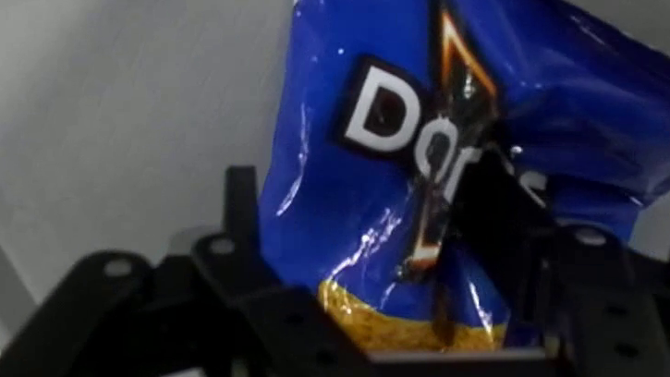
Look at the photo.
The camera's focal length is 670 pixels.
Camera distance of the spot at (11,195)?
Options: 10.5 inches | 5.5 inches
10.5 inches
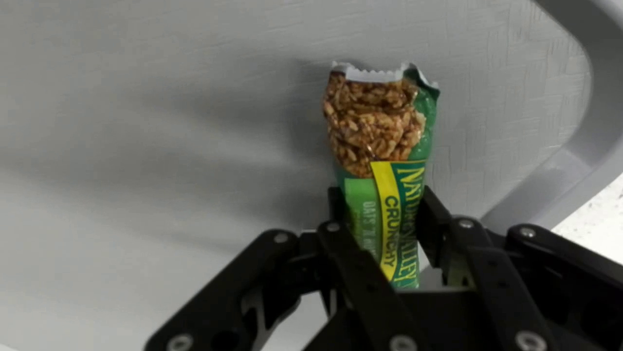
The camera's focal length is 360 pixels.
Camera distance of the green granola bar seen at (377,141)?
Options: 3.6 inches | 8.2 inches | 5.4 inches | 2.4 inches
5.4 inches
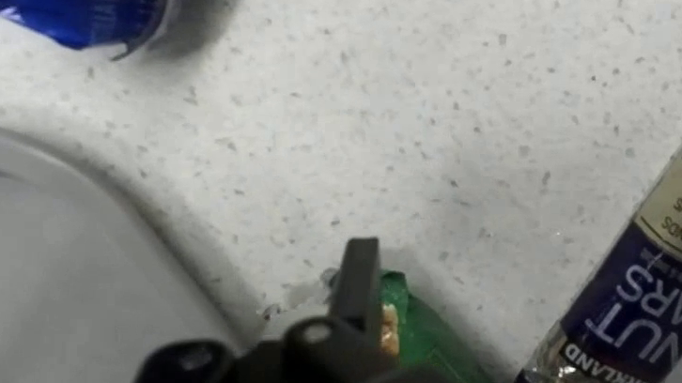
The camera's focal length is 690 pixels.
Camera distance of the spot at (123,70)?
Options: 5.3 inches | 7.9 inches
7.9 inches
